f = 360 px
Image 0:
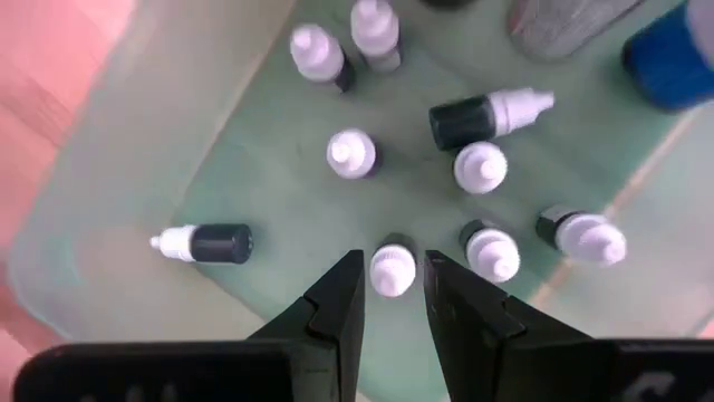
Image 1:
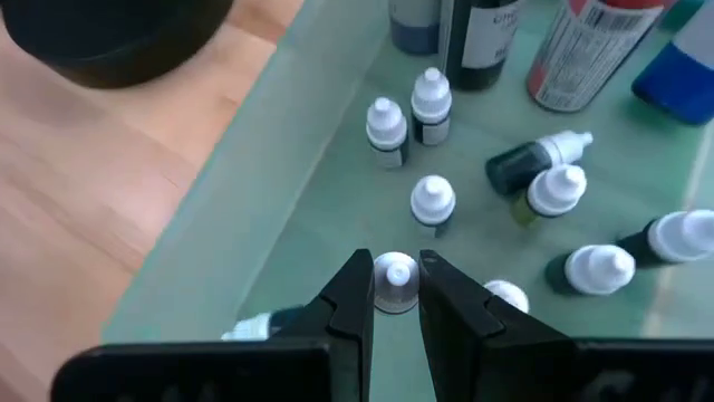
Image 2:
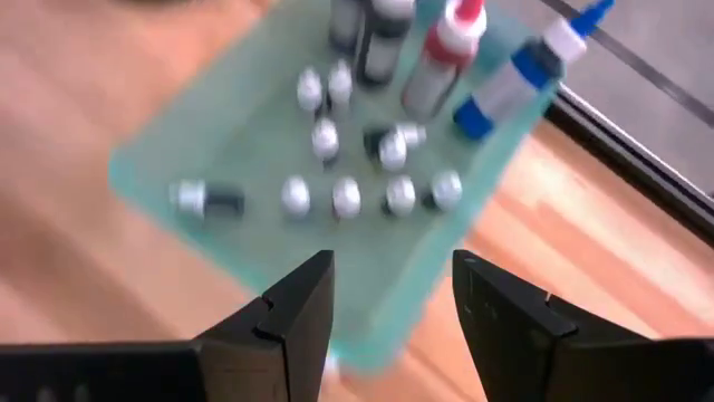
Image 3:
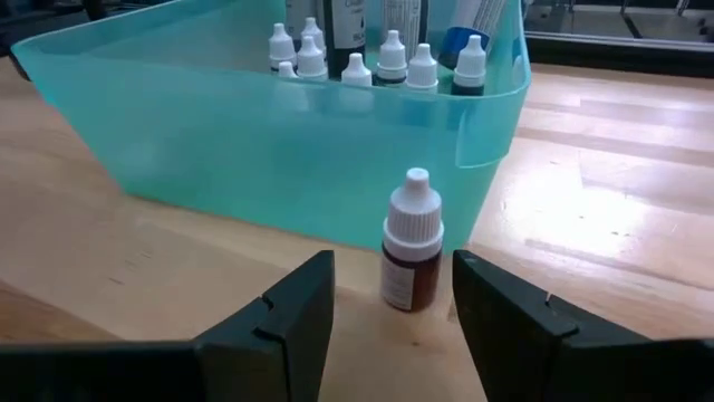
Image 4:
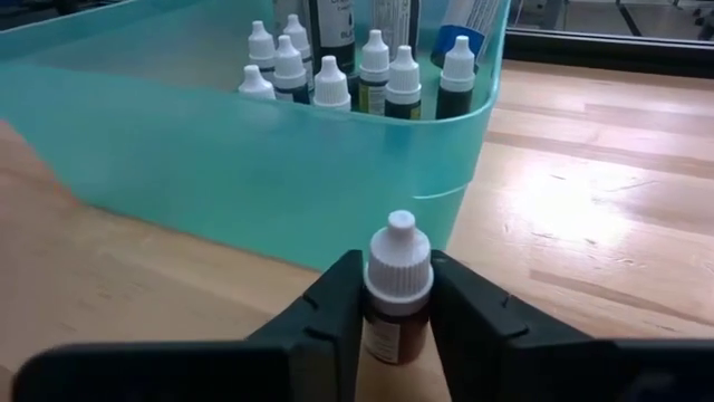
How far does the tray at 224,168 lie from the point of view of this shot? 0.12 m
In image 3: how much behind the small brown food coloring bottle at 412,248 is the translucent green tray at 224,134 0.03 m
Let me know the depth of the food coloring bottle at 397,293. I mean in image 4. 0.08 m
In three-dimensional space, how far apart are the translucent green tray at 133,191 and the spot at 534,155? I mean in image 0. 0.20 m
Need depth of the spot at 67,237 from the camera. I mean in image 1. 0.21 m
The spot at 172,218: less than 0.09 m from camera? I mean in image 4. no
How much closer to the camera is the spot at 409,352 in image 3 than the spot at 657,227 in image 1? 0.02 m
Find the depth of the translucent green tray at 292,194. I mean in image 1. 0.19 m
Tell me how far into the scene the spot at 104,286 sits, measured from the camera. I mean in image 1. 0.20 m
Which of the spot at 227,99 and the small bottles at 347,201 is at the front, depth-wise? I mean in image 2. the small bottles at 347,201
